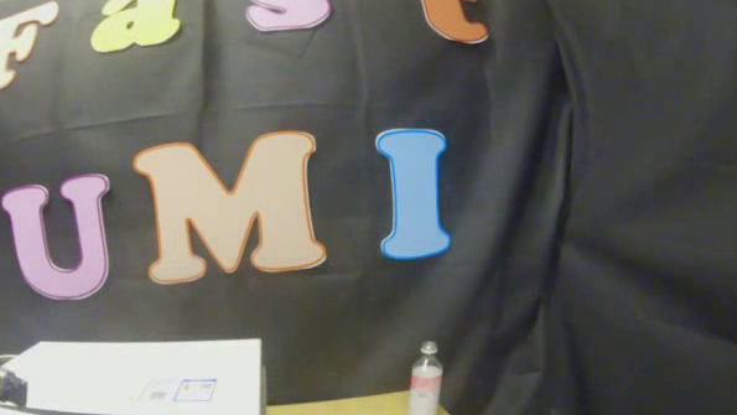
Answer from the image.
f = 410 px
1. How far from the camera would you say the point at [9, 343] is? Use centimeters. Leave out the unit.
59
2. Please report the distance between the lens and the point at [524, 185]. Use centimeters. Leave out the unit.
92
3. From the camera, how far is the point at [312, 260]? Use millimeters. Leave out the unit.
805
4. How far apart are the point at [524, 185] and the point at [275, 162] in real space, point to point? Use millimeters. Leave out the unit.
581
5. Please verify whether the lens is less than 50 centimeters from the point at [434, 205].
No
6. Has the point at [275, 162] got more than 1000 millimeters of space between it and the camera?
No
